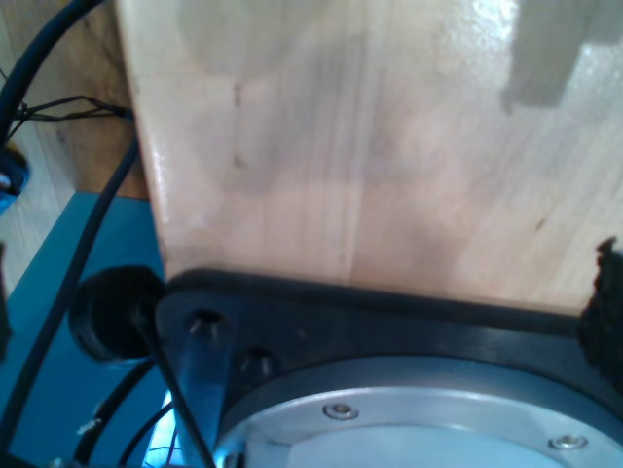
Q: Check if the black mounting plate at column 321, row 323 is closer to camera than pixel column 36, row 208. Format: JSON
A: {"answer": true}
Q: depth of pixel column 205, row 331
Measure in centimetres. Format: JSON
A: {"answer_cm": 14.1}
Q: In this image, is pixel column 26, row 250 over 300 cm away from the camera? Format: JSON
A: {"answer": false}
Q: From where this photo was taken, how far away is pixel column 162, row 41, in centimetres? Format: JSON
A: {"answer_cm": 9.5}
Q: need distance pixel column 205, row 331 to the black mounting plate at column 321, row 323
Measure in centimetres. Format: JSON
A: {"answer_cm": 2.8}
